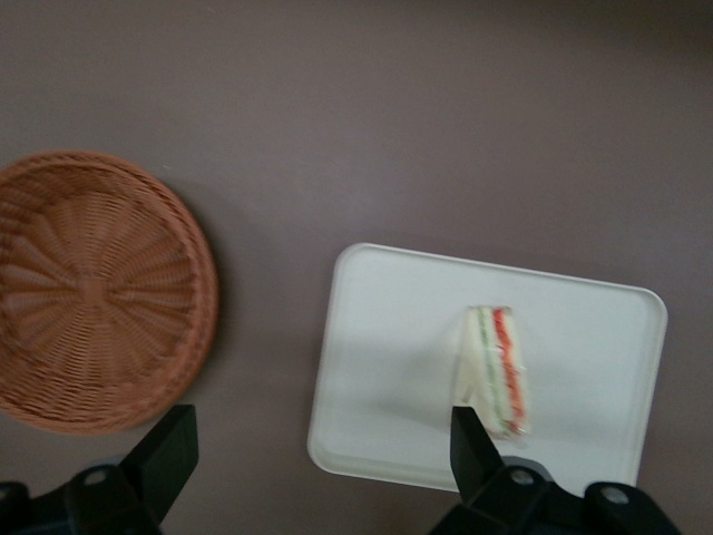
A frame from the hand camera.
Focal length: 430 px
**Depth to the point at (381, 261), please. I need it in m. Round it. Tell me briefly.**
0.49 metres or so.

**Give the depth of the point at (494, 336) relative to the camera. I need it in m. Round it. Tell me briefly.**
0.46 metres or so.

**Tell me how far into the scene the point at (618, 38) sits, measured from the camera. I need it in m. Round it. Tell me briefly.**
Close to 0.48 metres.

**how far away is the point at (75, 65) from the camera in this shot
I need it in m. Round it. Tell me briefly.**
0.48 metres from the camera.

